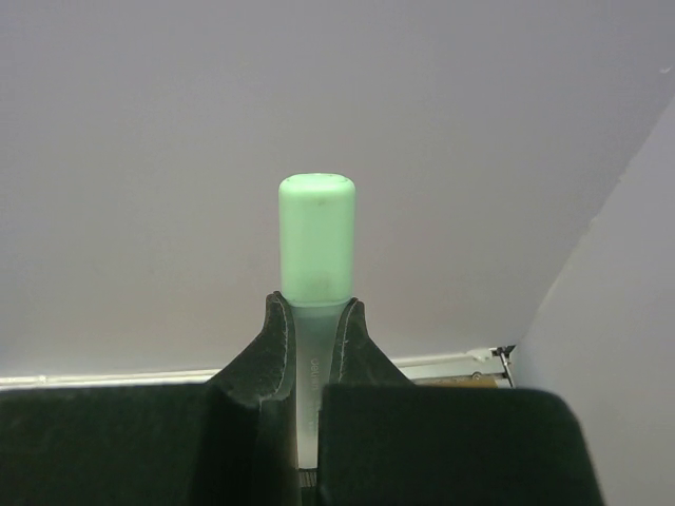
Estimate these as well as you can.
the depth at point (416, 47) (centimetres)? That's 23.8 cm.
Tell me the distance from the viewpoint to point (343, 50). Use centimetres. 23.7 cm from the camera.
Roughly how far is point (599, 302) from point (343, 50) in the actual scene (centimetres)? They're about 29.2 cm apart.
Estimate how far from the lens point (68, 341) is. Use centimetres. 42.4 cm from the camera.
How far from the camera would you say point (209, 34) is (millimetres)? That's 226 mm.
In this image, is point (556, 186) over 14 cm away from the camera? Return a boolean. True
